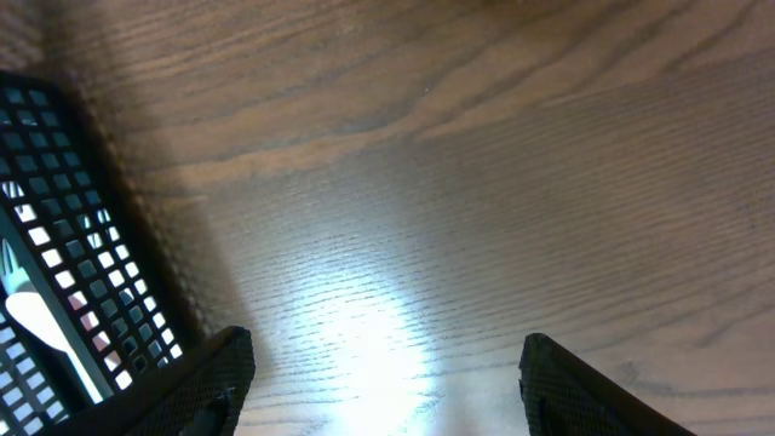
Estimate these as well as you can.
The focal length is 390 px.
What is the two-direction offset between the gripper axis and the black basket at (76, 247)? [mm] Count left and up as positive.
168, -32
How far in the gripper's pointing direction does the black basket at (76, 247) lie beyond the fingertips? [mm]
113
